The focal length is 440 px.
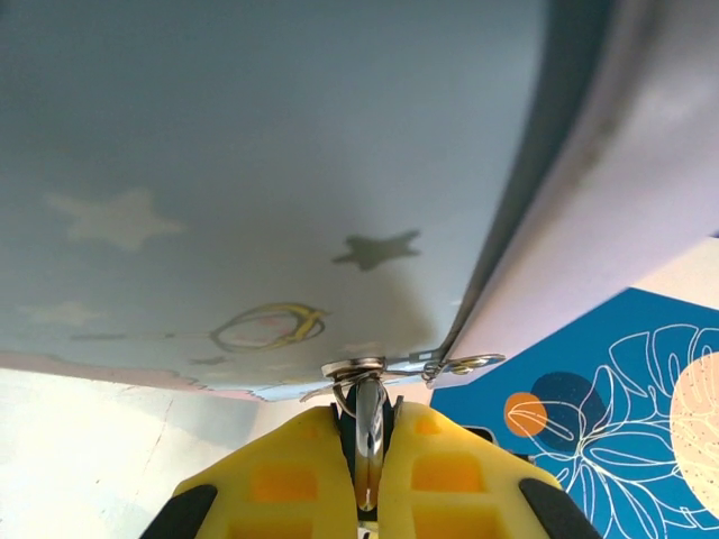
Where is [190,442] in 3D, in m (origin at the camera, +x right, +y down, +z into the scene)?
(-0.089, 0.092, 0.231)

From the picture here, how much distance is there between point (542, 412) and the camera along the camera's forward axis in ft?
2.10

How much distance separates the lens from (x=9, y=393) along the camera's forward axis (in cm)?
12.0

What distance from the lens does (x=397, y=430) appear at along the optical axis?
80 millimetres

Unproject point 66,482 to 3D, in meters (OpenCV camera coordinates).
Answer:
(-0.101, 0.073, 0.150)

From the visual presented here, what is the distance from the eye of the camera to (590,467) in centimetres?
61.1

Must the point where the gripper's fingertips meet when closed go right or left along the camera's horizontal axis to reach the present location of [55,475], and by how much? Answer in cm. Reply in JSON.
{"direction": "left", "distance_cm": 10.2}

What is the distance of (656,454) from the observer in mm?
605

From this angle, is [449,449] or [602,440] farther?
[602,440]

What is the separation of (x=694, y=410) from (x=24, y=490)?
29.83 inches

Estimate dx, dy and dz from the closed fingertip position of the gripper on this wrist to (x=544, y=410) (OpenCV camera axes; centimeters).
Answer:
(26.7, 17.1, 54.6)

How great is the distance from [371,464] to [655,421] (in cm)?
70.6

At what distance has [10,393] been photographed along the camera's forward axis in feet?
0.40

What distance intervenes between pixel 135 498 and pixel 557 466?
59.4cm

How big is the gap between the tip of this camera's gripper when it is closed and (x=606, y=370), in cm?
66.6

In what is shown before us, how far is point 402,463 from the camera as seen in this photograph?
0.07 m

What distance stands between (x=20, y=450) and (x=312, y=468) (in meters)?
0.11

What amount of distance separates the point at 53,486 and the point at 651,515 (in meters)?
0.71

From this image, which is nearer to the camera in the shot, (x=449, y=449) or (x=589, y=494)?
(x=449, y=449)

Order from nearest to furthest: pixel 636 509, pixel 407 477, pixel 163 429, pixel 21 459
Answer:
pixel 407 477 < pixel 21 459 < pixel 163 429 < pixel 636 509

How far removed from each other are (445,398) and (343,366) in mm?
615

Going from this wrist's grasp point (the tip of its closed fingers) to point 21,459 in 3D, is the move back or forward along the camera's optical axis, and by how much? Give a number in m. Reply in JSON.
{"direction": "forward", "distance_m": 0.036}

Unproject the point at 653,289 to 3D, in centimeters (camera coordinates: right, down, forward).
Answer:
(44.5, 3.1, 66.4)

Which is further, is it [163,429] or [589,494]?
[589,494]

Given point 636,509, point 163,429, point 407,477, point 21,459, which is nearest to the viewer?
point 407,477

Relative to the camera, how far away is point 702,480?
0.59 metres

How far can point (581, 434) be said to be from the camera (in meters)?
0.62
